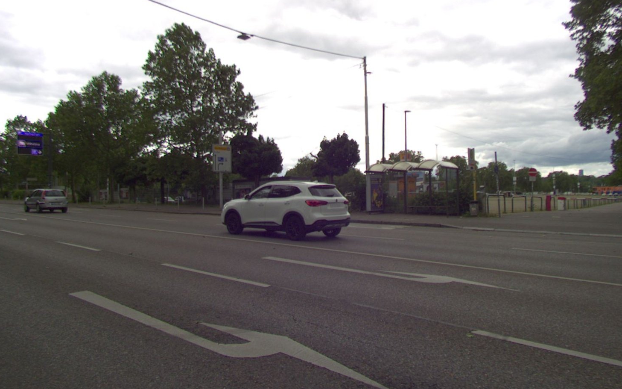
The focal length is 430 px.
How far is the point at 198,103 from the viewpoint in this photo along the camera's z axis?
33.3m

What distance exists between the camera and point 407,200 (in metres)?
24.0

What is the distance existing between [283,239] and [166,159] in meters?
25.6

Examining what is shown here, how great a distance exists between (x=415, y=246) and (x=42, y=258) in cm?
848

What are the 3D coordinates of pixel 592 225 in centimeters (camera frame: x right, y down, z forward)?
(1070, 113, 1599)

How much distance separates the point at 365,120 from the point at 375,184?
382cm

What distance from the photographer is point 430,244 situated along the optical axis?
10953mm

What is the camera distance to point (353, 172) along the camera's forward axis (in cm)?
2536

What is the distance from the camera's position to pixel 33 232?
15.1 m

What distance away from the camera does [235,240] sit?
11.9m

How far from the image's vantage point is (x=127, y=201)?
151ft

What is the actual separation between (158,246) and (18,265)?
3016 mm

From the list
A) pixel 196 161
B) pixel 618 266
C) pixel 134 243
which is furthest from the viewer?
pixel 196 161

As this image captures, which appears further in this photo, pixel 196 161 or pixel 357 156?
pixel 196 161

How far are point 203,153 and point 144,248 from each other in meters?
24.0

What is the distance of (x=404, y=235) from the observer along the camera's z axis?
13.8m

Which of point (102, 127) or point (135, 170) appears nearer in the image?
point (135, 170)

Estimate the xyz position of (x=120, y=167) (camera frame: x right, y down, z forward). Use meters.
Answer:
(-20.00, -2.77, 45.01)

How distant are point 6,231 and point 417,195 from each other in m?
18.7

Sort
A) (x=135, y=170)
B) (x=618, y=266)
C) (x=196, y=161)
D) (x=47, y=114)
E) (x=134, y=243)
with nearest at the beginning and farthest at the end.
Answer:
(x=618, y=266) → (x=134, y=243) → (x=196, y=161) → (x=135, y=170) → (x=47, y=114)

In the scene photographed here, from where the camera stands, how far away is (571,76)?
24.3 meters

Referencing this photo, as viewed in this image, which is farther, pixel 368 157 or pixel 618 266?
pixel 368 157

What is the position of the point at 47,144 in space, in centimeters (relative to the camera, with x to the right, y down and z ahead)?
(-3034, -558, 4952)
